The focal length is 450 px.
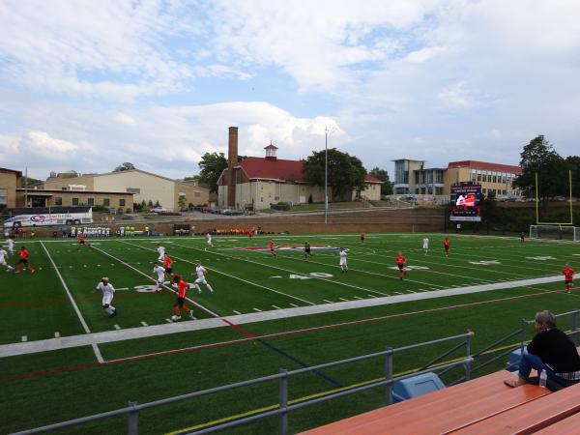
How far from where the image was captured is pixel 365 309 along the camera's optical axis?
15.2 meters

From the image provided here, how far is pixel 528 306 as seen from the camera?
16.0 meters

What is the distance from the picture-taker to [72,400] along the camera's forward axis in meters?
7.89

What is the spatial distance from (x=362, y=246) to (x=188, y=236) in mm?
22048

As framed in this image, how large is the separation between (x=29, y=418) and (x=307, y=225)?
5524 centimetres

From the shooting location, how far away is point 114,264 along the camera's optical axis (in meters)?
25.8

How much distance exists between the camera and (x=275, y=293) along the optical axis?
17.8 meters

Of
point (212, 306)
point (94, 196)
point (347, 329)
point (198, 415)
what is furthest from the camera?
point (94, 196)

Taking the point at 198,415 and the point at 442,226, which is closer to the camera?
the point at 198,415

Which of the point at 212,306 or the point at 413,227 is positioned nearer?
the point at 212,306

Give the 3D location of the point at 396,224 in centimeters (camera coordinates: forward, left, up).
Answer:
(7075, -1681, -114)

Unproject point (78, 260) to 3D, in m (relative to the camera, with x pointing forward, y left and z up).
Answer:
(27.33, 12.84, -2.62)

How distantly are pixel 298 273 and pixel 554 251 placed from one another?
88.8ft

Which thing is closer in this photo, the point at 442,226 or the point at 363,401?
the point at 363,401

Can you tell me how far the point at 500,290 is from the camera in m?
19.3

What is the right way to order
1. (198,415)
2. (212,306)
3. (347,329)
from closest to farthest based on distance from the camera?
(198,415) → (347,329) → (212,306)

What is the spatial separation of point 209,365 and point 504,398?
20.6 feet

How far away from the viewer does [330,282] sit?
20.4 meters

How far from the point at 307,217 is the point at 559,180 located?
40.0 metres

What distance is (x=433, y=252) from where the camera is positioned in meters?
35.7

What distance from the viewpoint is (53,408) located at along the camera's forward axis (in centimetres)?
757

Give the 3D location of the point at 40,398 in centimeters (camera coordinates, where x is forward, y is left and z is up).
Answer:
(796, 442, -321)

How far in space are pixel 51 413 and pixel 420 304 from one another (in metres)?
12.4
